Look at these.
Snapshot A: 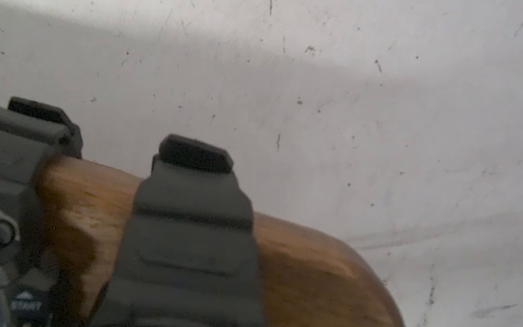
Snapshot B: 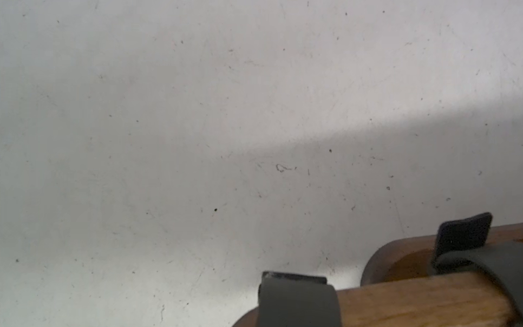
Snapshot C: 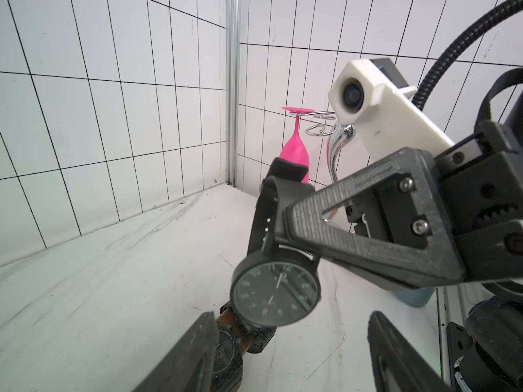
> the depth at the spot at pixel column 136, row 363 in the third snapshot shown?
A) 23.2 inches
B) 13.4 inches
B
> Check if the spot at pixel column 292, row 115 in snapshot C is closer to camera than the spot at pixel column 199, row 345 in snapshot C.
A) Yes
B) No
B
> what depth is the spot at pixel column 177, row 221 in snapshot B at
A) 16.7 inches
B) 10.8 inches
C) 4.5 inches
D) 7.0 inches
D
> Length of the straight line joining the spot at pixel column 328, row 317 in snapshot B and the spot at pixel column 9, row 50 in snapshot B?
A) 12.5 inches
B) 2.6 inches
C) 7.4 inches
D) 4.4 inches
C
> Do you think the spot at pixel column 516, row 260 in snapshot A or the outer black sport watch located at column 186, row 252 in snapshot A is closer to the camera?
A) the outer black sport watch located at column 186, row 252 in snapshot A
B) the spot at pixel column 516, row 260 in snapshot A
A
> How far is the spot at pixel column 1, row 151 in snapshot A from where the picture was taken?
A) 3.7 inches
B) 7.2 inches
A
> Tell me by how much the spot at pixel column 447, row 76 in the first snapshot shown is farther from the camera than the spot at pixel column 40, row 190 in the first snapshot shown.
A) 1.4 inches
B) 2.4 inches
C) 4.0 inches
C
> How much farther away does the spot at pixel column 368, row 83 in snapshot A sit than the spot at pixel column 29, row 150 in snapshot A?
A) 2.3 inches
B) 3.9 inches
B
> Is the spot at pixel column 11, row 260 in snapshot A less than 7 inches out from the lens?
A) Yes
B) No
A
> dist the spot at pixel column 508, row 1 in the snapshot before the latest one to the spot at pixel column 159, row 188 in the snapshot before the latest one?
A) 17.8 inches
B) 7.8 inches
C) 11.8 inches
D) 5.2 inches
B
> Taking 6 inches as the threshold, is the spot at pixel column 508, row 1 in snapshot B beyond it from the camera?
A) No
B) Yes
B
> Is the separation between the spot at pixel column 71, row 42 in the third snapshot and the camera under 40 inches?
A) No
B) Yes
B
